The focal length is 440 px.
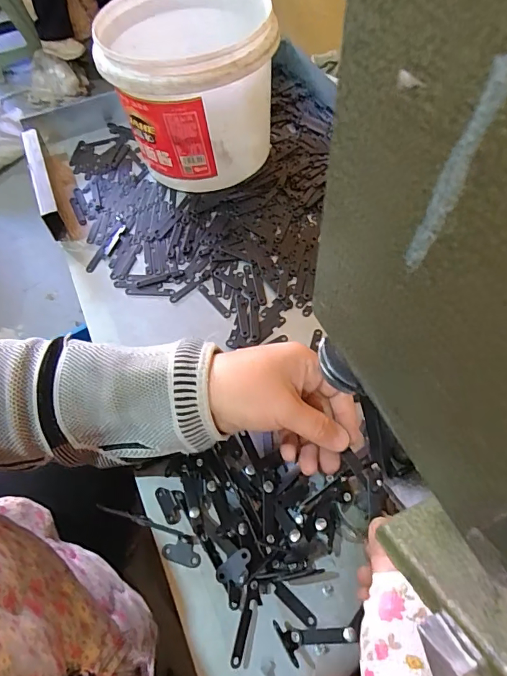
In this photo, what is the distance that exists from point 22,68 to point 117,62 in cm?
219.1

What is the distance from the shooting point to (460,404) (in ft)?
0.303

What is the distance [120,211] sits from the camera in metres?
0.529

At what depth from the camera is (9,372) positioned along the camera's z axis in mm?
310

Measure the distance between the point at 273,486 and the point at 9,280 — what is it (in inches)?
70.93

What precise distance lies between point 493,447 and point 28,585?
0.974ft

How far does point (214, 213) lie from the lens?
1.698 ft

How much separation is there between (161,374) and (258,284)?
195 millimetres

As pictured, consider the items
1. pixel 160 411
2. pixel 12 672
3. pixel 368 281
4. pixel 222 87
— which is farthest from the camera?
pixel 222 87

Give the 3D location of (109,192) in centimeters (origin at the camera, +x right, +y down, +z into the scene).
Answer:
(-17.9, -18.0, 54.7)

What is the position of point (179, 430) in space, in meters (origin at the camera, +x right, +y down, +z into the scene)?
(-0.050, 0.063, 0.300)

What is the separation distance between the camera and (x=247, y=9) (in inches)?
19.56

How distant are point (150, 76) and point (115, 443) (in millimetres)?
336

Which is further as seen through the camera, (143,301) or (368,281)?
(143,301)

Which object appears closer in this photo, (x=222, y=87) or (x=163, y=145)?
(x=222, y=87)

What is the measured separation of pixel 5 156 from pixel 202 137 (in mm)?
1725

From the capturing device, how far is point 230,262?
47.6cm

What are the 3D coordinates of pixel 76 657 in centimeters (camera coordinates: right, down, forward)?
(-10.8, 19.5, 27.0)

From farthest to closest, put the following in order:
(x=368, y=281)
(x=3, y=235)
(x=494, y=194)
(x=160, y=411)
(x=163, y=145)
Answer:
(x=3, y=235), (x=163, y=145), (x=160, y=411), (x=368, y=281), (x=494, y=194)

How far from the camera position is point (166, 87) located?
416mm

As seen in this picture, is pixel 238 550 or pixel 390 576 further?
pixel 238 550

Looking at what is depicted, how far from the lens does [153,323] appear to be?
438 millimetres

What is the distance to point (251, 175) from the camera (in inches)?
21.08
